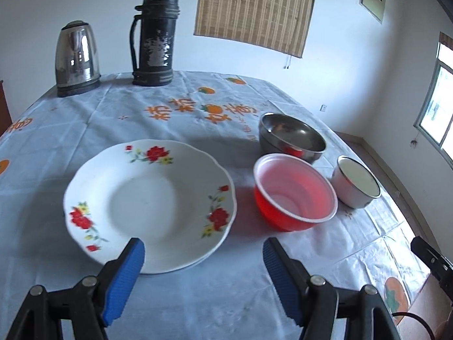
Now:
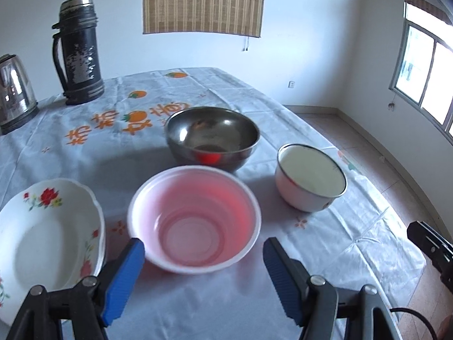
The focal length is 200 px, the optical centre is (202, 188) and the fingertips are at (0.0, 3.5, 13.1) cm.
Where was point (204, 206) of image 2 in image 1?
[290, 188]
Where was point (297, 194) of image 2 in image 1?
[351, 191]
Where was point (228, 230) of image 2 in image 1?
[307, 207]
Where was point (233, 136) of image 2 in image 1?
[305, 142]
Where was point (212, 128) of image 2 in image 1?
[290, 133]
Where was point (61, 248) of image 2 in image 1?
[174, 201]
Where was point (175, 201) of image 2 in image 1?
[271, 180]
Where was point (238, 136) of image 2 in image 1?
[309, 143]
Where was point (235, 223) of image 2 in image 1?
[315, 202]
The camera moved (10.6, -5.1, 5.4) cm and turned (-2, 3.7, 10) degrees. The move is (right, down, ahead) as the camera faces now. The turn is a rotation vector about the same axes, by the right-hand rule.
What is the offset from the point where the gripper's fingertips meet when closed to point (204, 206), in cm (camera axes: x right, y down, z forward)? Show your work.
Match in image 1: (290, 188)
Lens distortion: too large to triangulate
Depth by eye ≈ 22.3 cm
Right of the camera = (x - centre x) · depth / focal length = (204 - 202) · 22.3 / 200 = 0.2 cm
Down from the camera = (y - centre y) · depth / focal length = (206 - 188) · 22.3 / 200 = 2.0 cm
From the fingertips = (right, down, depth) - fingertips = (0.2, 2.0, 22.3) - (0.0, 3.5, 13.1) = (0.2, -1.5, 9.2) cm
Would the fingertips close on that exact spot? no
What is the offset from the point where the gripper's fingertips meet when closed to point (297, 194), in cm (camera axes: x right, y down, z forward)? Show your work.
Match in image 1: (351, 191)
Lens distortion: too large to triangulate
Depth by eye ≈ 21.6 cm
Right of the camera ≈ 11.2 cm
Down from the camera ≈ 0.7 cm
From the fingertips = (right, down, depth) - fingertips = (11.2, 0.7, 21.6) - (0.0, 3.5, 13.1) = (11.2, -2.8, 8.5) cm
Would the fingertips close on that exact spot? no
